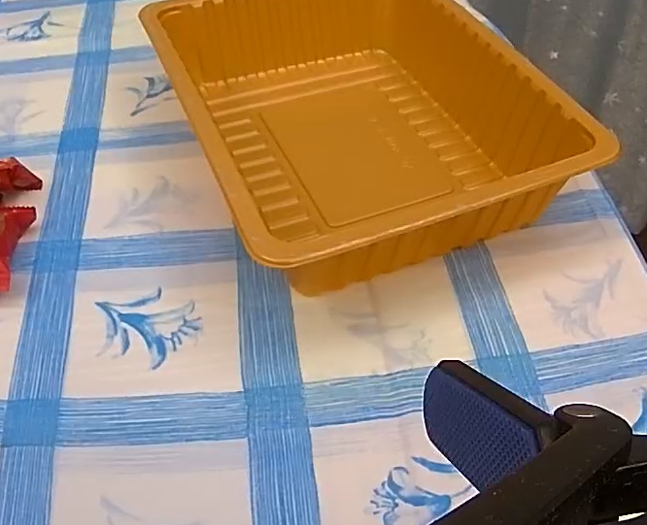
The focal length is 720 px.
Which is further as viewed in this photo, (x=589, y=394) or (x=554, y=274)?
(x=554, y=274)

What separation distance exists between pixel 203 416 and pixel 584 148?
25.1cm

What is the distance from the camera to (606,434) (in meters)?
0.088

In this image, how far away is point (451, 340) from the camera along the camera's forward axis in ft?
1.223

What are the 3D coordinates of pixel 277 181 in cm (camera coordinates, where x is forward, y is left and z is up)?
(45.3, 2.9, 5.0)

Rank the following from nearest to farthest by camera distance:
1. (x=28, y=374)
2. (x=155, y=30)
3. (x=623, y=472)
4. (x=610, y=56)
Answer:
(x=623, y=472) → (x=28, y=374) → (x=155, y=30) → (x=610, y=56)

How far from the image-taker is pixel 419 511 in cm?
30.7

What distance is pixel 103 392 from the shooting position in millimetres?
343

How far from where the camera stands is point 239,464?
0.322 metres

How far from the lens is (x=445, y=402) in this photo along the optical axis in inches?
5.00

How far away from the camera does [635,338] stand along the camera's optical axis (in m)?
0.372

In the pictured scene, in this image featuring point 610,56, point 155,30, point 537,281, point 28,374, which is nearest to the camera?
point 28,374

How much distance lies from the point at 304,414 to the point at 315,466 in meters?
0.028

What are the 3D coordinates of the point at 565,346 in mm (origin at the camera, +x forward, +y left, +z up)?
(370, -129, -46)

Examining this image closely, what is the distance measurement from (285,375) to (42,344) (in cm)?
12.9

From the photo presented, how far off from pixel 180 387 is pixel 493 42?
0.959 feet

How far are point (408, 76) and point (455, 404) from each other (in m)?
0.449

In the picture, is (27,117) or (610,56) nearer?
(27,117)

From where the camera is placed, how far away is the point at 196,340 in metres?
0.370

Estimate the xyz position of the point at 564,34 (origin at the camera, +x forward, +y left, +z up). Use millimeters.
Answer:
(1257, -462, 407)

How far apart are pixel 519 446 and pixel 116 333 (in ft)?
0.989

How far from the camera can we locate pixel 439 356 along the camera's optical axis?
366 millimetres

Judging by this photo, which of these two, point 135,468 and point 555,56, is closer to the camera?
point 135,468
